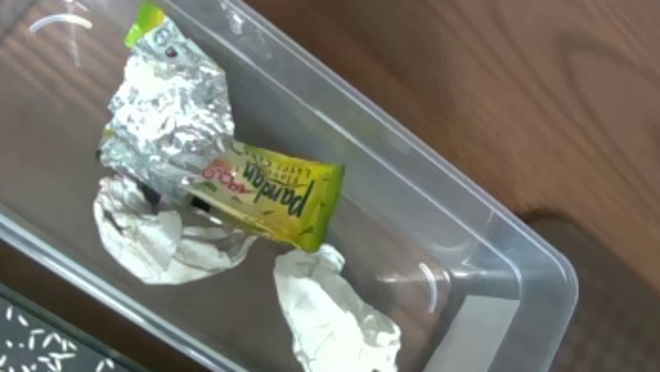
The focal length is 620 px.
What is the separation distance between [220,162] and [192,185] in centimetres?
2.0

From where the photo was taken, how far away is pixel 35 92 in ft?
1.066

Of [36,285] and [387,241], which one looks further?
[387,241]

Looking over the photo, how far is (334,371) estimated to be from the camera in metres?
0.333

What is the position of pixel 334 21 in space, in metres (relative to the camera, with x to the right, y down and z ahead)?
(0.003, -0.103, 0.394)

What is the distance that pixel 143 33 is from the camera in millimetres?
302

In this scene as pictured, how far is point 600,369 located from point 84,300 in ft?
1.121

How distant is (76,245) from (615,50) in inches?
15.86

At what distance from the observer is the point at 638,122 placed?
470mm

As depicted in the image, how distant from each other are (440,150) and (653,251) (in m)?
0.190

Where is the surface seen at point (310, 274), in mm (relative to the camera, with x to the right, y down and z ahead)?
(-11, 47, 326)

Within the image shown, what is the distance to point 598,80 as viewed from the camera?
462mm

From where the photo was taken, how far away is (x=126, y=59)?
34.4 centimetres

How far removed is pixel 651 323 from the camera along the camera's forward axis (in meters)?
0.446

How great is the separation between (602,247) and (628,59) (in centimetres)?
14.8

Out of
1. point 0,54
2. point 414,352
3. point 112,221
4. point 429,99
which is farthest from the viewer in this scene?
point 429,99

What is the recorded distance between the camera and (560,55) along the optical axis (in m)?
0.453

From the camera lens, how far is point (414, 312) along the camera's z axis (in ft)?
1.250

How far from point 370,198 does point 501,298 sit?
93 millimetres

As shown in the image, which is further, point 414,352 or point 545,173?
point 545,173

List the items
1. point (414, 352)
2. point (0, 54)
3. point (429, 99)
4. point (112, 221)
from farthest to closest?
point (429, 99) → point (414, 352) → point (0, 54) → point (112, 221)

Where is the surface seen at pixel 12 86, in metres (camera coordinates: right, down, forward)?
(-0.166, -0.052, 0.321)

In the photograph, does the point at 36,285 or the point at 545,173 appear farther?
the point at 545,173
